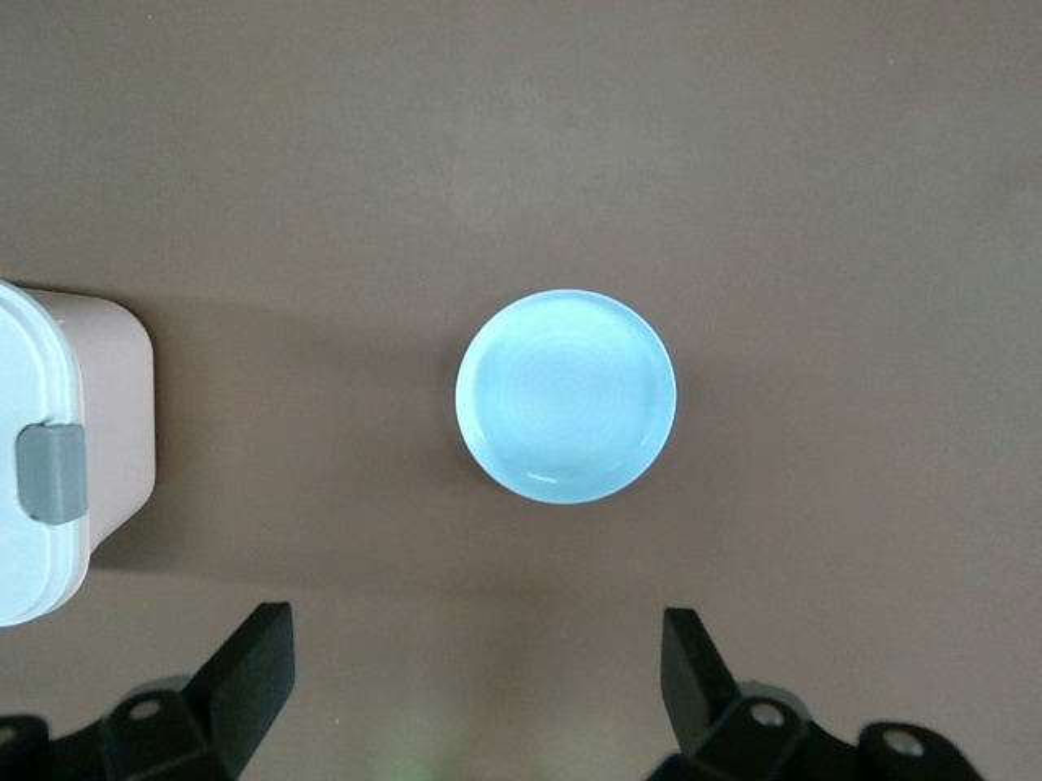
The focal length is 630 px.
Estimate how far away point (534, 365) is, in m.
0.539
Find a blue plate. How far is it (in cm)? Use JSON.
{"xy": [565, 383], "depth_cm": 54.3}
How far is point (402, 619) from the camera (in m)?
0.598
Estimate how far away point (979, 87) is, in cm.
49.1
